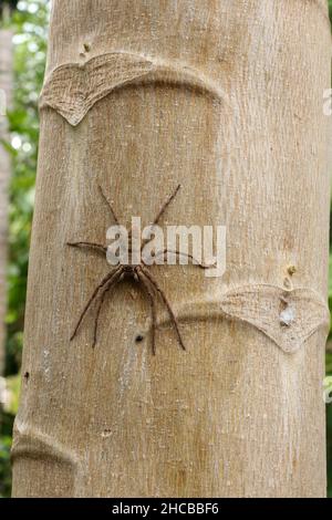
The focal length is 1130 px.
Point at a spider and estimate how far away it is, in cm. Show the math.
Pixel: (132, 273)
Opposite edges: (136, 340), (178, 185)
Span in pixels = √((178 - 136)² + (340 - 185)²) = 161 px
Physical span ≈ 10.7 cm
Distance = focal length · physical span / span in pixels = 1130 · 10.7 / 161 = 75.1 cm
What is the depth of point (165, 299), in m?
0.75
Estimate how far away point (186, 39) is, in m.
0.78
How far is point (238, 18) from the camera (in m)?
0.79
